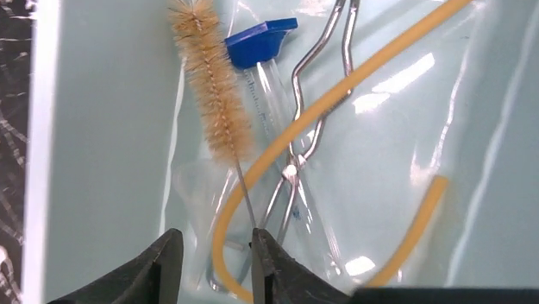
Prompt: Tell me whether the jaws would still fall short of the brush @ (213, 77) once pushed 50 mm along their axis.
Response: yes

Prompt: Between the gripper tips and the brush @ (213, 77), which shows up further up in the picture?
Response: the brush @ (213, 77)

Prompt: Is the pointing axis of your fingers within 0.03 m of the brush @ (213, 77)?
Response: yes

